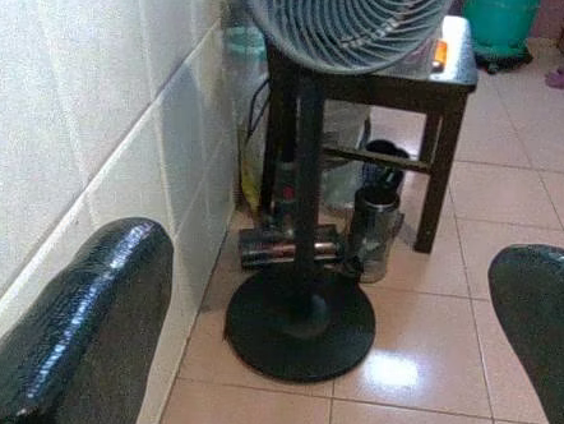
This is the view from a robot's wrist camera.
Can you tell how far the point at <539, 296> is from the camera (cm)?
8.6 centimeters.

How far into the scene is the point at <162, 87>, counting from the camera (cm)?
66.0 centimeters.

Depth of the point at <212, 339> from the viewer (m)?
0.952 meters.

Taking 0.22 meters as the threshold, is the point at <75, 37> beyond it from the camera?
Yep.

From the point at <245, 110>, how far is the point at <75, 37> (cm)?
64.7 centimeters.

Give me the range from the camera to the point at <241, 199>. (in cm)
124.1 centimeters.

